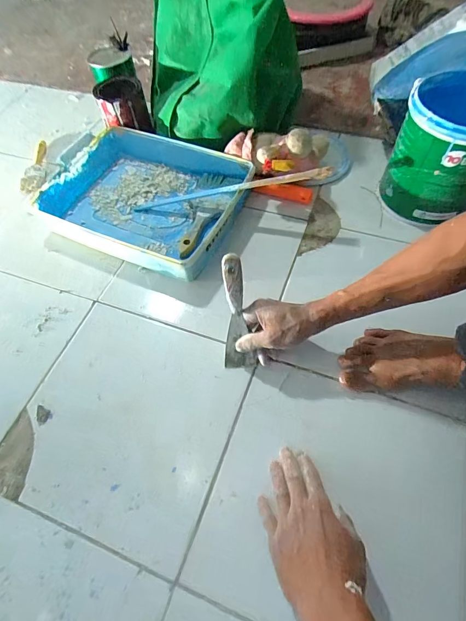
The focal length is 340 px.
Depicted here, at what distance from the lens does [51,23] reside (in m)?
1.222

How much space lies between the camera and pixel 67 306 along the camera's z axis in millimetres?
589

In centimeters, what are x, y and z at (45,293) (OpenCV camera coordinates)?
(-33.7, -3.0, 60.6)

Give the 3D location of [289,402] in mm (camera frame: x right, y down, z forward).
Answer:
(82, 135, 493)

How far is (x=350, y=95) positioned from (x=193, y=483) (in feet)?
2.964

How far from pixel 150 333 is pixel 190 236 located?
8.00 inches

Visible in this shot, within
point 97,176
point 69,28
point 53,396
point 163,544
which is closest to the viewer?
point 163,544

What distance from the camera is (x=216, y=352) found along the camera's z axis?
0.530 m

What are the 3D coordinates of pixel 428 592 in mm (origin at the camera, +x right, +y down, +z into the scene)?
(227, 328, 391)

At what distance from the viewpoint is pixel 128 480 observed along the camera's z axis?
443 millimetres

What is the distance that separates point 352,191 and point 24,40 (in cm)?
123.2

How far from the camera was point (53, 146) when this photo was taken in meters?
0.837

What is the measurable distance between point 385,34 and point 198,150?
25.91 inches

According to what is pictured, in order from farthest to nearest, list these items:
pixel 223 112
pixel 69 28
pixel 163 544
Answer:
pixel 69 28
pixel 223 112
pixel 163 544

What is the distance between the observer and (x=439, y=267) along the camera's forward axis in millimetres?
366

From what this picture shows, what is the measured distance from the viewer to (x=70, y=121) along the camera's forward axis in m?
0.912

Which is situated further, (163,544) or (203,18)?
(203,18)

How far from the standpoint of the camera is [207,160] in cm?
69.3

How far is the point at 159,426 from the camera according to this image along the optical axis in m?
0.480

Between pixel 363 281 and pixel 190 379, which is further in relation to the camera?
pixel 190 379

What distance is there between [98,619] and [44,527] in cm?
12.1

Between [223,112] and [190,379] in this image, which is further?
[223,112]

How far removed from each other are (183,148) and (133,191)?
0.138 m
